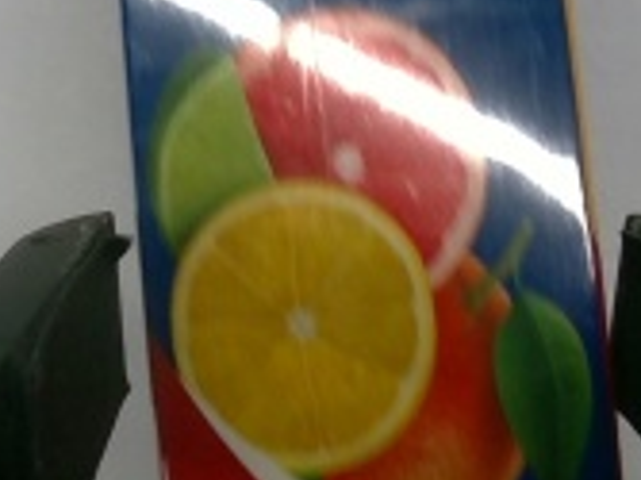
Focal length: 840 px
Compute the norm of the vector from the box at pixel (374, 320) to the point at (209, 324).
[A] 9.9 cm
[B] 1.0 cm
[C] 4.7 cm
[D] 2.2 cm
D
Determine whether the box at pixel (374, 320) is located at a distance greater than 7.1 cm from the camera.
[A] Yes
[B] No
A
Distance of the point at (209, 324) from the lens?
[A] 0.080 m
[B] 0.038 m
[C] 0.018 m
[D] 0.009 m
A
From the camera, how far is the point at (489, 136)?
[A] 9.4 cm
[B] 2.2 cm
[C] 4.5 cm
A
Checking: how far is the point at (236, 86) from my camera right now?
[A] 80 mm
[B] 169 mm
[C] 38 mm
A
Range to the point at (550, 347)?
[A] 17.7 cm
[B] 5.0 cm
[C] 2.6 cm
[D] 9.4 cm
D
